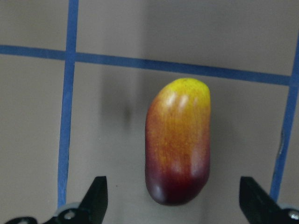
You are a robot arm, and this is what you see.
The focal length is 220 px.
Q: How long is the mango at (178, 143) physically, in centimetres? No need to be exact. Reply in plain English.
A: Looks like 11 cm.
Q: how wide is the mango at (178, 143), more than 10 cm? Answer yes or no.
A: no
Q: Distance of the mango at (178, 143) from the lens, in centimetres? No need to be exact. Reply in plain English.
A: That's 18 cm.
